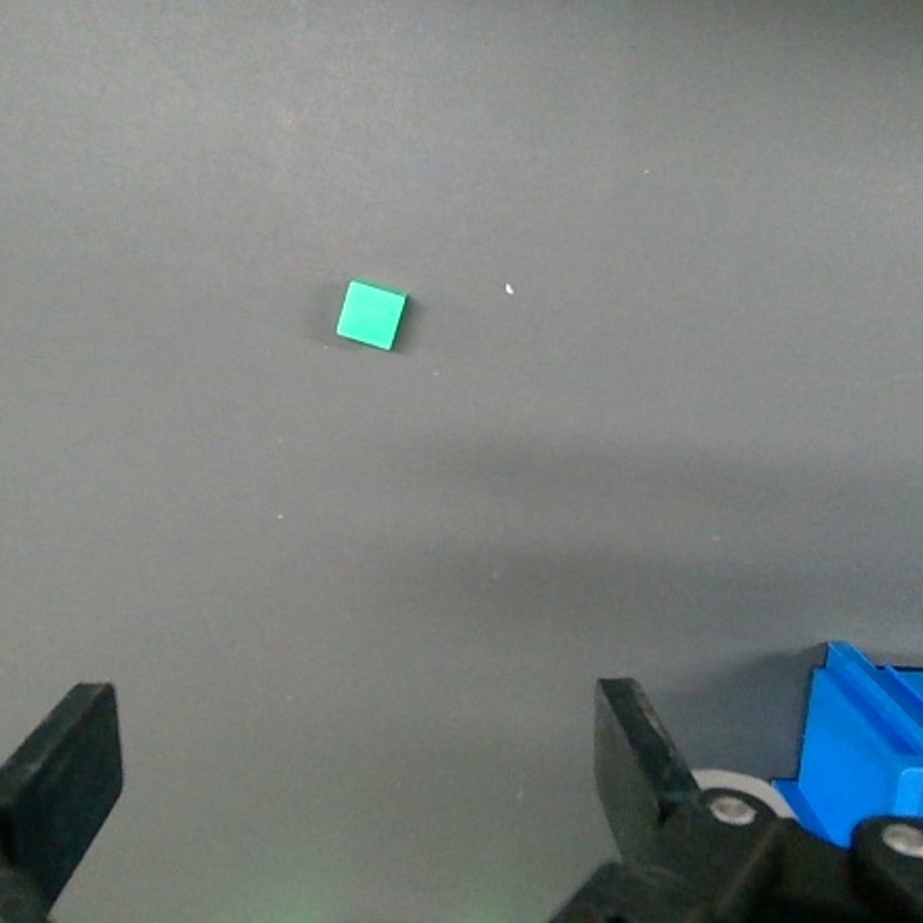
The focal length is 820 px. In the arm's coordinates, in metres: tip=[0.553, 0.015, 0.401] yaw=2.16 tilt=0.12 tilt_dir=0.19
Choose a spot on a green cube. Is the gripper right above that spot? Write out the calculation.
Green cube: pixel (374, 310)
Spot straight below the gripper: (422, 402)
Error right in the image ≈ -0.030 m
Error up in the image ≈ 0.063 m
Image right, in the arm's axes = (cos(yaw), sin(yaw)) = (cos(2.16), sin(2.16)) = (-0.556, 0.831)
Image up, in the arm's axes = (-sin(yaw), cos(yaw)) = (-0.831, -0.556)
Move = error right · image right + error up · image up = -0.030 · (-0.556, 0.831) + 0.063 · (-0.831, -0.556) = (-0.036, -0.060) m
New position = tip + move = (0.553, 0.015) + (-0.036, -0.060) = (0.517, -0.045) m
Distance to move = √((-0.036)² + (-0.060)²) = 0.070 m
Lined up (within 0.02 m)? 0.070 ≥ 0.02, so no
